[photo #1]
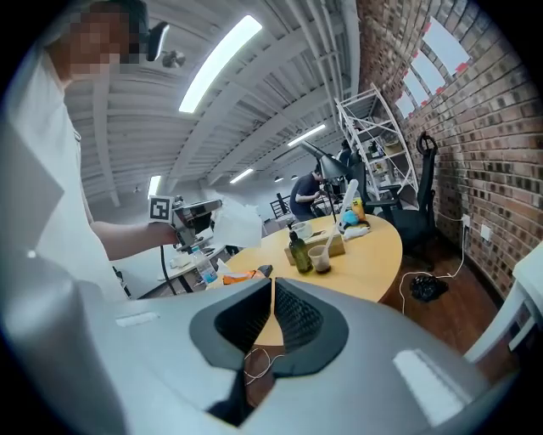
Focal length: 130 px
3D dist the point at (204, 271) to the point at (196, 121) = 284.2 centimeters
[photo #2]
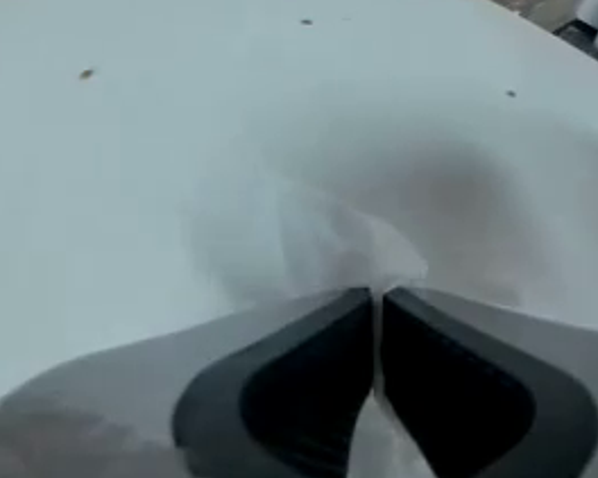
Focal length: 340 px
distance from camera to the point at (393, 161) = 15.6 centimeters
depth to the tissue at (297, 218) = 13.9 centimeters
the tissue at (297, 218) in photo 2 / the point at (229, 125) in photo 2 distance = 6.1 centimeters
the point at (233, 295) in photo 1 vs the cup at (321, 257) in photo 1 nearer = the point at (233, 295) in photo 1
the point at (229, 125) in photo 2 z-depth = 16.2 centimeters
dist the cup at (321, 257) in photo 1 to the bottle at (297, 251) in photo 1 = 8.7 centimeters
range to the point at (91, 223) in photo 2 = 13.2 centimeters
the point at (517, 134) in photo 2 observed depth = 17.1 centimeters
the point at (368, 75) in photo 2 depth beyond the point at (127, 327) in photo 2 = 7.1 centimeters
